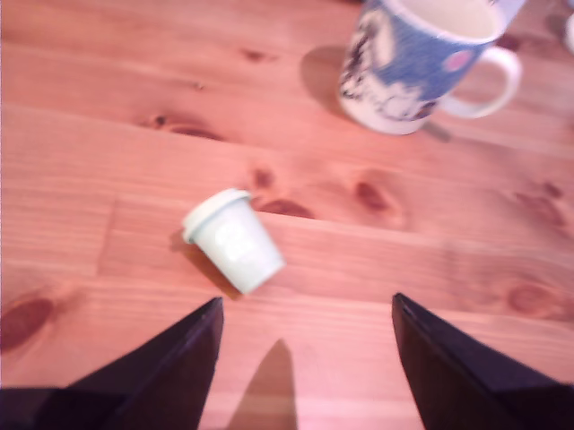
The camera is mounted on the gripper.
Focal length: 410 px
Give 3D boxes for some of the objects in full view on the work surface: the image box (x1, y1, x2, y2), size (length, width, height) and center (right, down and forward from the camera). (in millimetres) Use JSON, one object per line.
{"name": "small white cup", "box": [183, 188, 284, 294], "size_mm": [41, 31, 34], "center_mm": [-24, 15, 187]}

